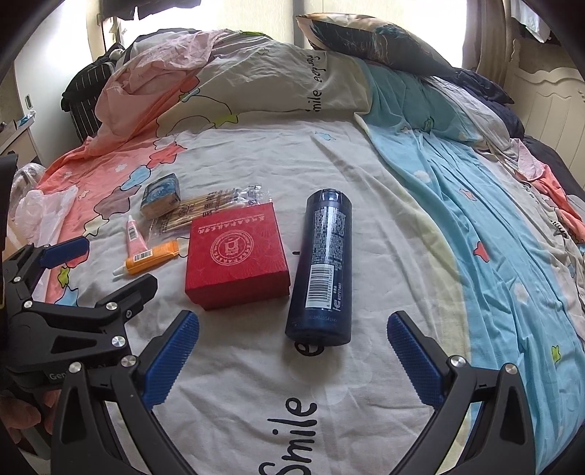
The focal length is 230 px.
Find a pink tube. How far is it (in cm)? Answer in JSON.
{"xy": [135, 239], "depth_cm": 19.8}
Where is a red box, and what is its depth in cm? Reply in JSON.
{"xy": [236, 262], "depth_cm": 14.3}
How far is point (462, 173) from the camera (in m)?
0.290
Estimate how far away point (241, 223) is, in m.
0.166
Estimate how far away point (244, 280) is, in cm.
13.8
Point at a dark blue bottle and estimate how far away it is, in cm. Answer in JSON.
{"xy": [320, 312], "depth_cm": 13.0}
